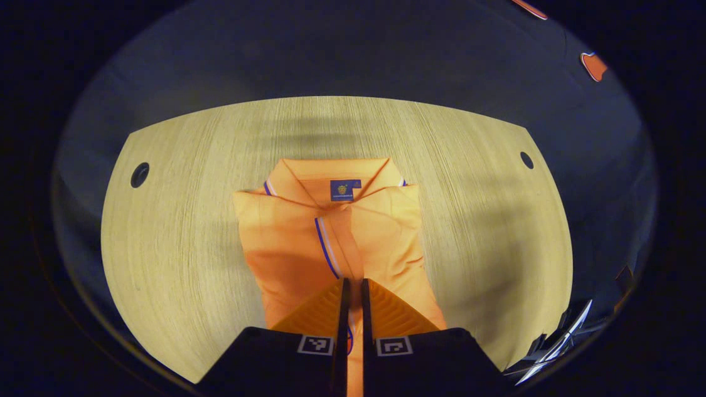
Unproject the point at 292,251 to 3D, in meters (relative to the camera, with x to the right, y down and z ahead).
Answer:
(-0.076, 0.075, 0.238)

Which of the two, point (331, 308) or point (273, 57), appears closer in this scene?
point (331, 308)

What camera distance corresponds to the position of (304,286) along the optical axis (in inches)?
8.54

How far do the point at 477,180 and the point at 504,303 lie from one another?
0.267 metres

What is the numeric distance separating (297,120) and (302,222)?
8.27 inches

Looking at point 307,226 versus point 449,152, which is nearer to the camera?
point 307,226

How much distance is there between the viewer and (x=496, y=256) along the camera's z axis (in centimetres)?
26.4

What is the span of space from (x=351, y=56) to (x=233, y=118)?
0.825 feet

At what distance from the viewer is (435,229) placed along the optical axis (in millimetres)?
272

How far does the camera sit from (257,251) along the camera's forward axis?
0.232m

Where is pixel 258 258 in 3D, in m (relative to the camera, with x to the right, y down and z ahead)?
(-0.123, 0.087, 0.228)

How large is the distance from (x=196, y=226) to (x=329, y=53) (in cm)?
34.9

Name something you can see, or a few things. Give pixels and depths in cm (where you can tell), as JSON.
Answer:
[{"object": "orange short sleeve", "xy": [330, 246], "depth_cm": 19.3}, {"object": "orange knit polo shirt", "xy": [279, 246], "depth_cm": 23.8}, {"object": "pale wood-grain table", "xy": [173, 234]}]

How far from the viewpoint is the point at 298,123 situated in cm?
32.2

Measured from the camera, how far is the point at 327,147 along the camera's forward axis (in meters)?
0.306

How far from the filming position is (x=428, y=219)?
0.277 m

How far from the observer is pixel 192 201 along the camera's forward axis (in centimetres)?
24.1
